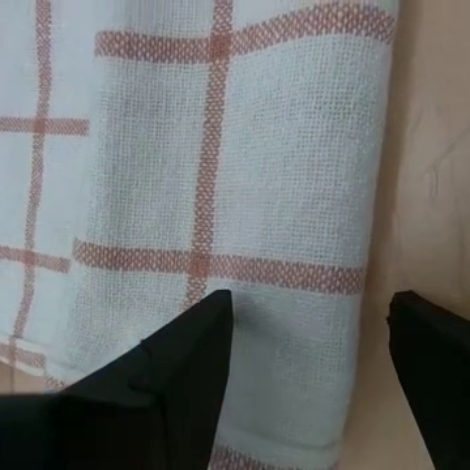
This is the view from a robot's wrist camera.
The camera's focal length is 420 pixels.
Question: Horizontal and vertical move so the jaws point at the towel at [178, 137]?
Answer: 0.039 m left and 0.041 m up

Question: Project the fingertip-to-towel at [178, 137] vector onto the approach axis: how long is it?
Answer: 0.029 m

